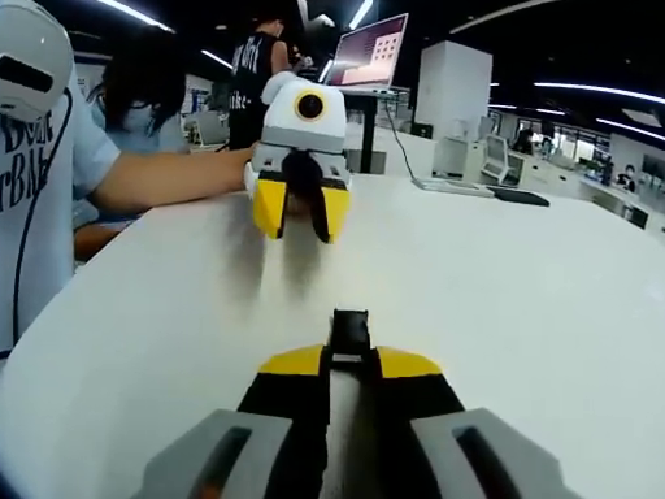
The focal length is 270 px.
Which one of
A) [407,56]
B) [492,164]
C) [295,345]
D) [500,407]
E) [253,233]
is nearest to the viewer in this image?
[500,407]

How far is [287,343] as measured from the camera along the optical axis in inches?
5.28

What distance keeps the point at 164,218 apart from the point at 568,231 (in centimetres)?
56.4

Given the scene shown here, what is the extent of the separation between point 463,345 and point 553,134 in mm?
5574

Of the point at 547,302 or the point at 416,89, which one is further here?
the point at 416,89

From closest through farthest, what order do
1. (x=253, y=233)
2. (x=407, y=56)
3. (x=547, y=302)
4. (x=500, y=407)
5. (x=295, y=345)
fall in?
(x=500, y=407), (x=295, y=345), (x=547, y=302), (x=253, y=233), (x=407, y=56)

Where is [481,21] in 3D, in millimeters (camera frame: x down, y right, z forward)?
(-3118, 1996, 2325)

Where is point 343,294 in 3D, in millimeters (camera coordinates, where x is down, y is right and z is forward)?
(29, 7, 176)

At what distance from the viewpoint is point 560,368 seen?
0.104 m

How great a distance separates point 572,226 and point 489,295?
0.338 m

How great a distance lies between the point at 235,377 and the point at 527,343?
0.162 meters

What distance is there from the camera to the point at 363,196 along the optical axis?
1.255 ft

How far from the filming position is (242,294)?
16.8 cm

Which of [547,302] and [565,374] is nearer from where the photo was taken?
[565,374]

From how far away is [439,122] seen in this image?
12.475ft

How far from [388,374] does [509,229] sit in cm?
30.8

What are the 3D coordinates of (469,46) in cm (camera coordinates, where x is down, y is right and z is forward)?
(-349.1, 231.8, 328.3)

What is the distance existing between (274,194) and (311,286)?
0.065 m

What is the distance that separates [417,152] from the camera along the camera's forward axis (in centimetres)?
180.0

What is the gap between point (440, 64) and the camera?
11.477ft

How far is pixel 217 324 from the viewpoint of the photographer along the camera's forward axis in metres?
0.141

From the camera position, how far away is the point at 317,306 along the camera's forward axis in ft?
0.536

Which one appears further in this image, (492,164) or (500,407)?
(492,164)
